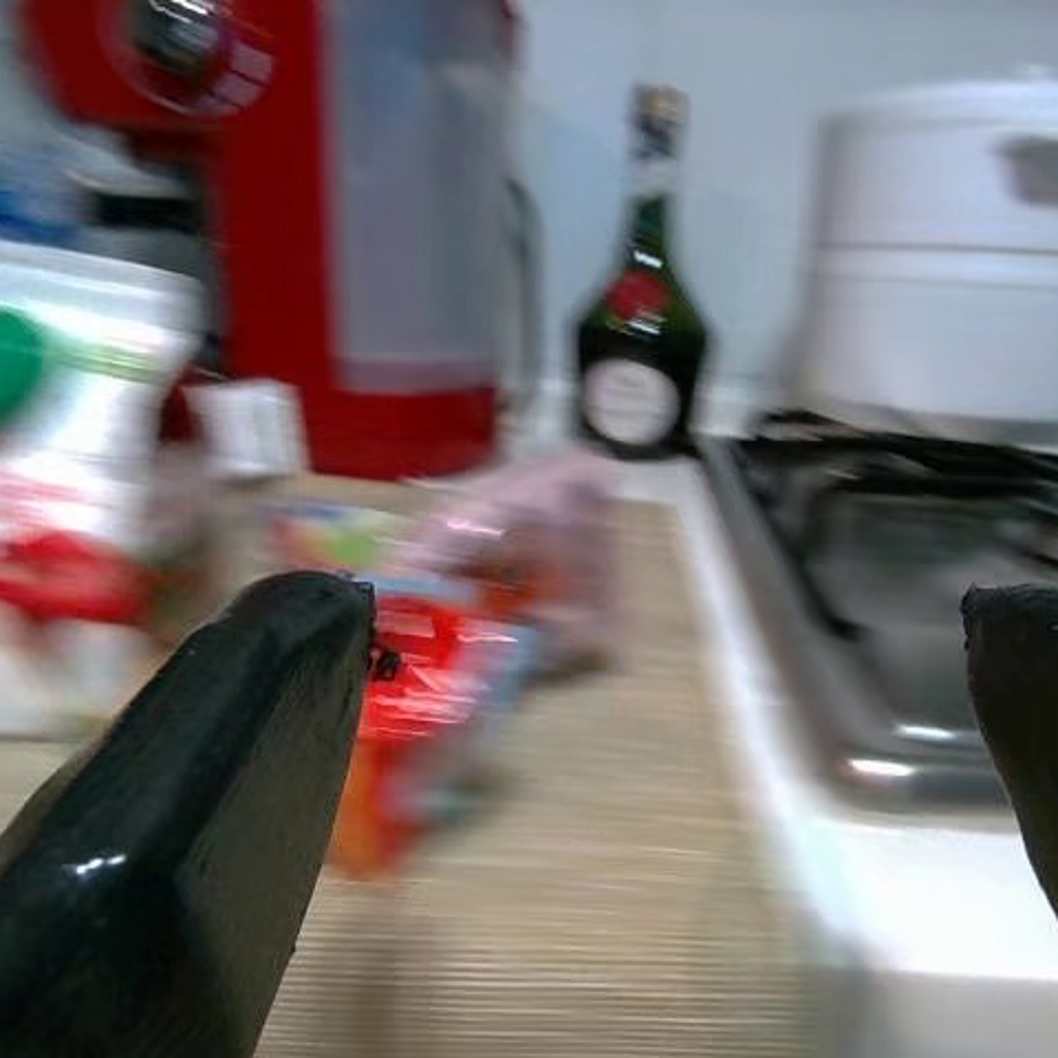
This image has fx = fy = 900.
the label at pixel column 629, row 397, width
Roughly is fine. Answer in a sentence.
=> For the label at pixel column 629, row 397, the width is 6 centimetres.
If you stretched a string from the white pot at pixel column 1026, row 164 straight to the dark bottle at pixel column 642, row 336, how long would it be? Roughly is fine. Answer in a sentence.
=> The Euclidean distance from the white pot at pixel column 1026, row 164 to the dark bottle at pixel column 642, row 336 measures 24 centimetres.
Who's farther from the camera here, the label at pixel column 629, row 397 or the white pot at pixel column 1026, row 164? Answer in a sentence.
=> Between the white pot at pixel column 1026, row 164 and the label at pixel column 629, row 397, the one that lies farther from the camera is the label.
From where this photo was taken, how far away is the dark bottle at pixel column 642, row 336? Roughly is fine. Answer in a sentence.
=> The distance between the lens and the dark bottle at pixel column 642, row 336 is 57 centimetres.
